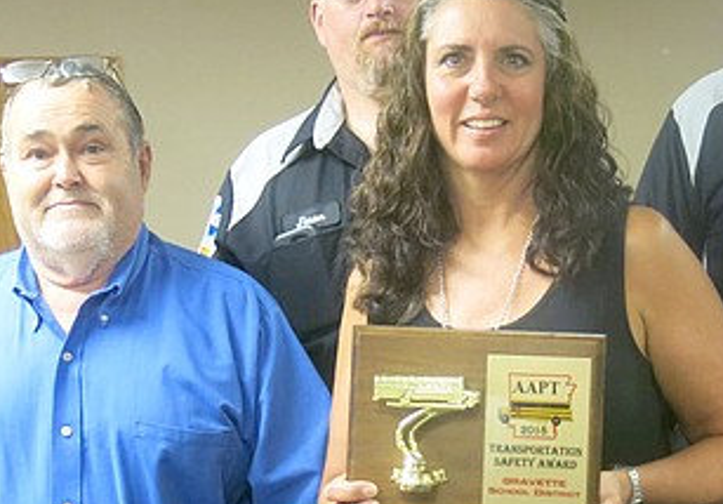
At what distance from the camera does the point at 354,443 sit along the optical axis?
2.64 ft

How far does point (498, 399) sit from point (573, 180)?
19 centimetres

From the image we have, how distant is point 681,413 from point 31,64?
2.07ft

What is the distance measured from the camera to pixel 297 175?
3.62 ft

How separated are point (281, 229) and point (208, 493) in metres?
0.28

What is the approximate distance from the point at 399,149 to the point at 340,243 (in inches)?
7.4

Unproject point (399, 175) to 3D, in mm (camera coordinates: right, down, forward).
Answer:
(31, -62, 898)

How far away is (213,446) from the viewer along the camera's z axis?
94 cm

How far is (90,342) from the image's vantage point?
954mm

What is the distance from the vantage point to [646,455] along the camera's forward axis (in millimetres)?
838

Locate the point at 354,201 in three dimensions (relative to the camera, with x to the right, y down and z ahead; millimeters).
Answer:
(-5, -43, 945)

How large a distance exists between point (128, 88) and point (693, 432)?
587mm

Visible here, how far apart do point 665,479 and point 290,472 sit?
32 centimetres

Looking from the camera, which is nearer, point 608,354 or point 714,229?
point 608,354

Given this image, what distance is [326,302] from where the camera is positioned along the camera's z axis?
1064 mm

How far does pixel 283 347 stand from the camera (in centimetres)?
98

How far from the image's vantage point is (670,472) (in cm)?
83

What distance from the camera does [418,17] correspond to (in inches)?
34.3

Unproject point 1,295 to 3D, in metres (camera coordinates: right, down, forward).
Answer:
(-0.31, 0.04, 0.98)
